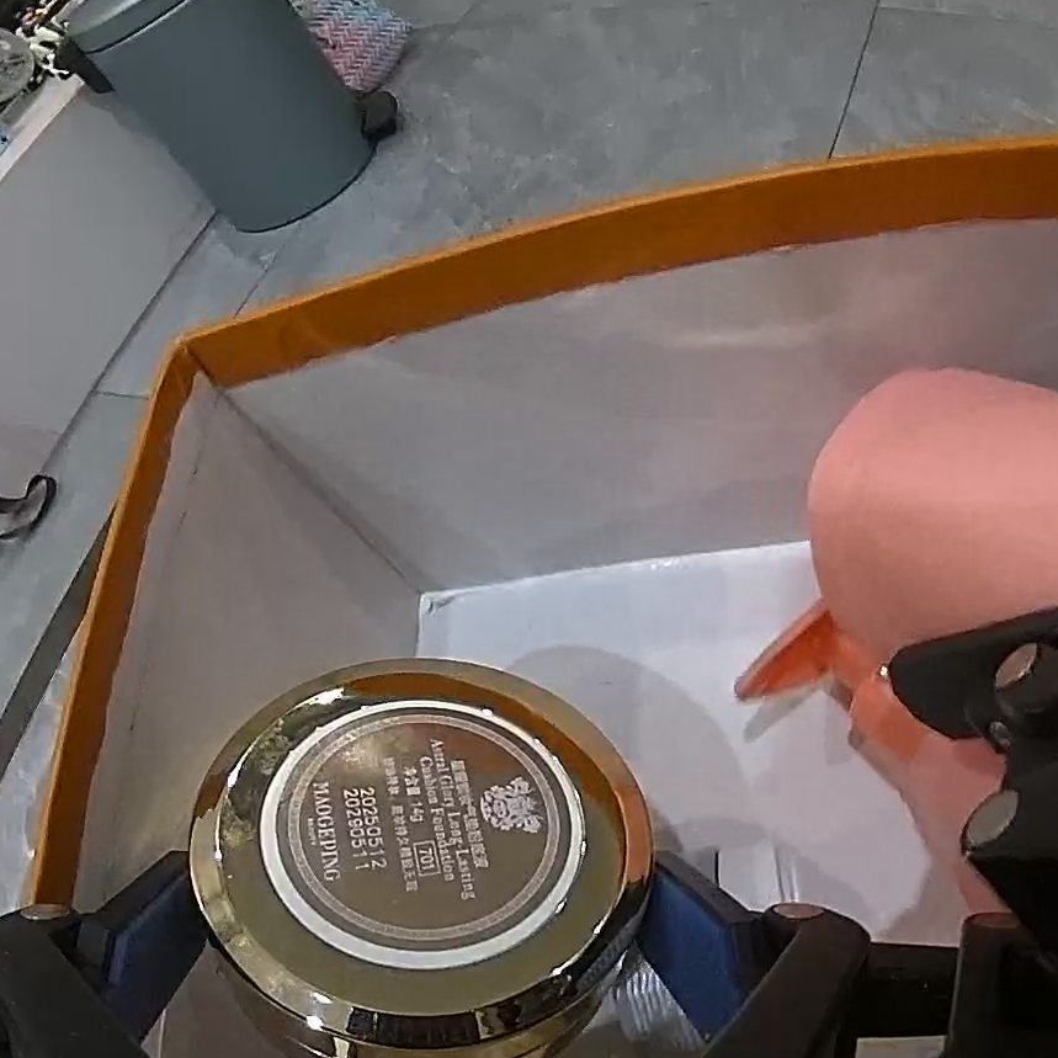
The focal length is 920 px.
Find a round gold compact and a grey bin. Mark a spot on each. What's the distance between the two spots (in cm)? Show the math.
Round gold compact: pixel (421, 849), depth ≈ 11.8 cm
Grey bin: pixel (195, 37), depth ≈ 85.7 cm
Gap across the image ≈ 77.5 cm
Depth gap = 85.7 − 11.8 = 73.9 cm
Distance = √(gap across the image² + depth gap²) = √(77.5² + 73.9²) = 107.1 cm
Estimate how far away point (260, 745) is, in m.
0.128
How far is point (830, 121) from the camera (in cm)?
80.3
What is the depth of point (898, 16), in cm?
83.0
